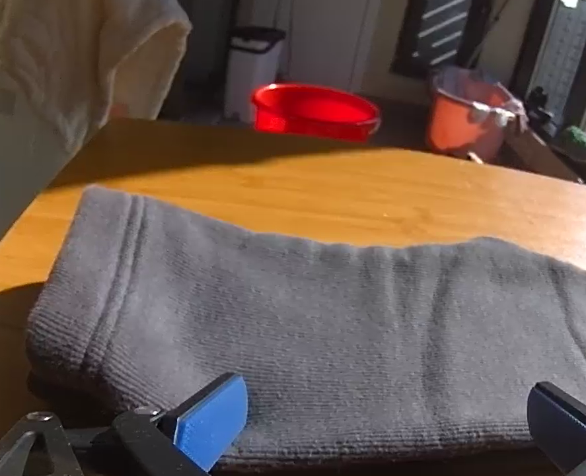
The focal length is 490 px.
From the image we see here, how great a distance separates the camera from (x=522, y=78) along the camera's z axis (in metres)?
2.302

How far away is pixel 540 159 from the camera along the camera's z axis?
5.942ft

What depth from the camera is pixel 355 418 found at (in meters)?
0.155

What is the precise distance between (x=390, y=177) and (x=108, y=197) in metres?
0.237

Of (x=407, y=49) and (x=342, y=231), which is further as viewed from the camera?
(x=407, y=49)

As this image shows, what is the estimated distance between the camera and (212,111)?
6.593ft

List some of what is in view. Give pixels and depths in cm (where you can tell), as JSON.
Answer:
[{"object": "red basin", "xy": [318, 111]}, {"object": "wooden table", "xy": [384, 187], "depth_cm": 35.0}, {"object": "cream towel", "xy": [67, 29], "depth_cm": 34.3}, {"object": "long dark grey sock", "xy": [384, 333], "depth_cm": 19.7}, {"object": "orange bucket", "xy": [470, 115], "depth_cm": 187.3}]

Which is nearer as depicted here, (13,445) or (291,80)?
(13,445)

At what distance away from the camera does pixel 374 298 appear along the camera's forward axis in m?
0.214

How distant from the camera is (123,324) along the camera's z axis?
0.144m

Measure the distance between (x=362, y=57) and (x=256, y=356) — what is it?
7.986 ft

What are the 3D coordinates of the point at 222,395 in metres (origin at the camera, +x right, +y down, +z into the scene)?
(-0.018, 0.038, 0.118)

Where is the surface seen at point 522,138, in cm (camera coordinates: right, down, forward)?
(97.3, -44.4, 195.3)

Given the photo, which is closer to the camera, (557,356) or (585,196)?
(557,356)

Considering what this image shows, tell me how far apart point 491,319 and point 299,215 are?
0.427 feet

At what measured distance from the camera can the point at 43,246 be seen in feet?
0.774

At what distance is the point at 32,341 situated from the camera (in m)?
0.129

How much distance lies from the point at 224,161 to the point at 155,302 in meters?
0.200
